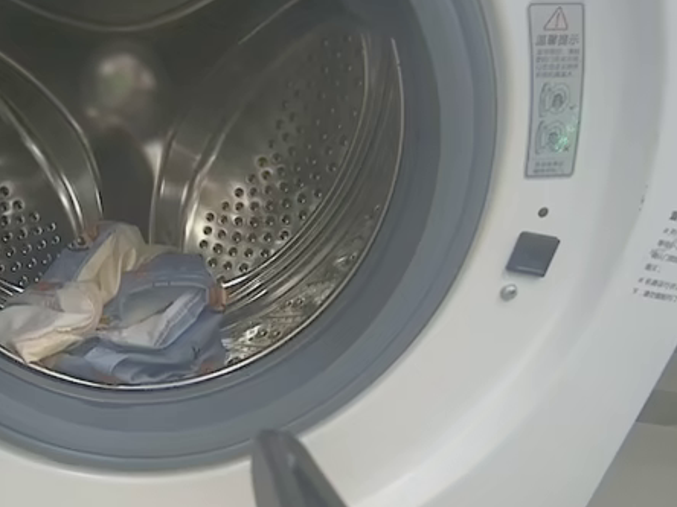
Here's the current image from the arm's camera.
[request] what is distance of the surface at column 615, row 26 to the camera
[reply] 15.2 inches
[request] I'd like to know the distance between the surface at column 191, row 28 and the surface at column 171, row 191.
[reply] 5.6 inches
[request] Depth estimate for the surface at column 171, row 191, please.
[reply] 26.8 inches
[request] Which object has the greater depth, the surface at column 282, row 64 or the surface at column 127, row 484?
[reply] the surface at column 282, row 64
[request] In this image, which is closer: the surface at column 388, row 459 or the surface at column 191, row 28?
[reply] the surface at column 388, row 459
